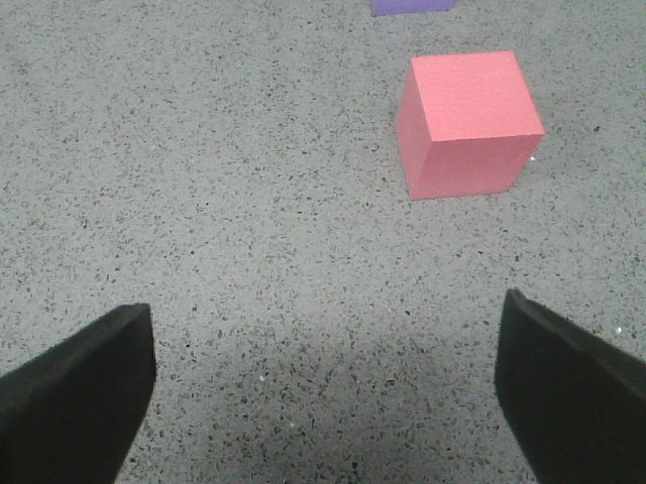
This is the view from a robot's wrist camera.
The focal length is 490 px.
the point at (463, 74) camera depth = 272 millimetres.
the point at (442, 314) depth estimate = 266 millimetres.
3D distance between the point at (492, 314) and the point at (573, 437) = 191 millimetres.
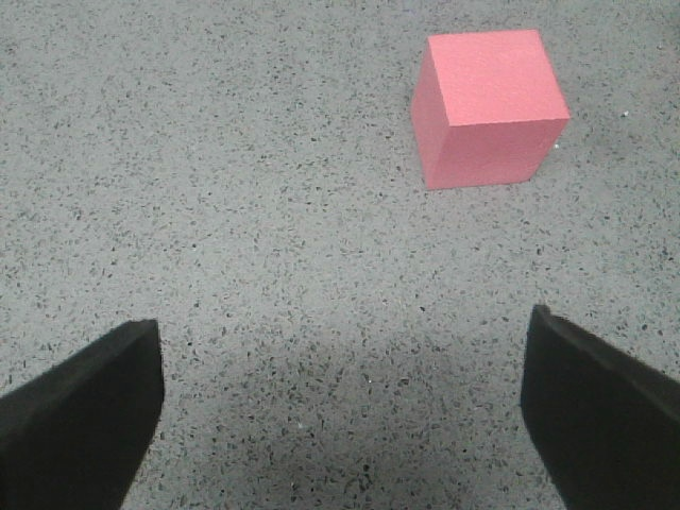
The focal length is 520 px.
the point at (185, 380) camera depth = 244 millimetres.
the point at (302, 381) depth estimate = 245 millimetres.
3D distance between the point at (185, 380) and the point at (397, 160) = 165 millimetres.
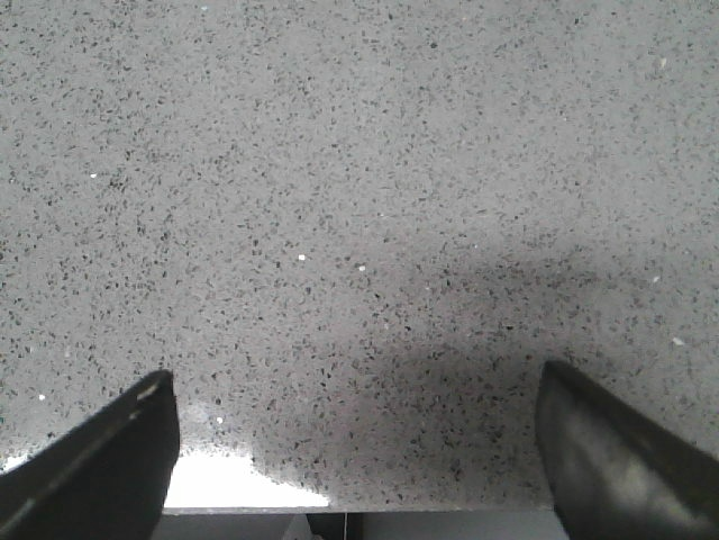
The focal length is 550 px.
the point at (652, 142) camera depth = 269 millimetres.
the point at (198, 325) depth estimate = 248 millimetres.
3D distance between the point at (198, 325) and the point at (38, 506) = 184 millimetres.
